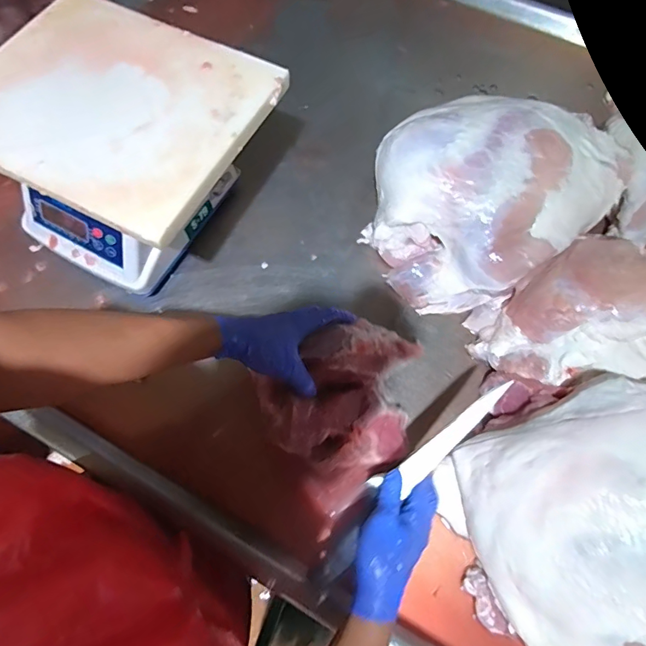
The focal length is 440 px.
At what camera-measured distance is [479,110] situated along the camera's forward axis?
0.656 meters

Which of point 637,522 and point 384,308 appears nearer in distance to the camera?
point 637,522

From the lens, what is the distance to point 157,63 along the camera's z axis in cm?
59.7

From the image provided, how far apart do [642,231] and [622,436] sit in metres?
0.344

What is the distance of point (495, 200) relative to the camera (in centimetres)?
59.6

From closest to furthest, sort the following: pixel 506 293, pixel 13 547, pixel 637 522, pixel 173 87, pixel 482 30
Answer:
pixel 13 547, pixel 637 522, pixel 173 87, pixel 506 293, pixel 482 30

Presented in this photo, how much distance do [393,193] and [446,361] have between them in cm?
25.4

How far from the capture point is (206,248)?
2.249 ft

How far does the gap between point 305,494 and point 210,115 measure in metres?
0.505

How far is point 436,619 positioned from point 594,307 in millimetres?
422

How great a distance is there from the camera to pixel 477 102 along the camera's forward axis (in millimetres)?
682

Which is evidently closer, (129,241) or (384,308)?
(129,241)

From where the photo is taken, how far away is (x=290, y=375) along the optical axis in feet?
1.594

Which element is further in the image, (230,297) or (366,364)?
(230,297)

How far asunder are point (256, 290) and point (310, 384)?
230 mm

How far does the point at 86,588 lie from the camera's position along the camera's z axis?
10.47 inches

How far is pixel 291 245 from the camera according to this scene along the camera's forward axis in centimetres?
68.8

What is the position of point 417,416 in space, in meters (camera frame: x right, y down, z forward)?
(0.130, 0.128, 0.598)

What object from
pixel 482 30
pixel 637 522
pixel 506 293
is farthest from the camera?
pixel 482 30

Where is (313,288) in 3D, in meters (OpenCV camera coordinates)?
(-0.014, -0.052, 0.662)

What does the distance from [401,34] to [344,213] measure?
1.528 ft

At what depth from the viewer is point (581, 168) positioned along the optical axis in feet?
1.988

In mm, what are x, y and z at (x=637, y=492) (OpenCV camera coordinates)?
(302, 163, 420)
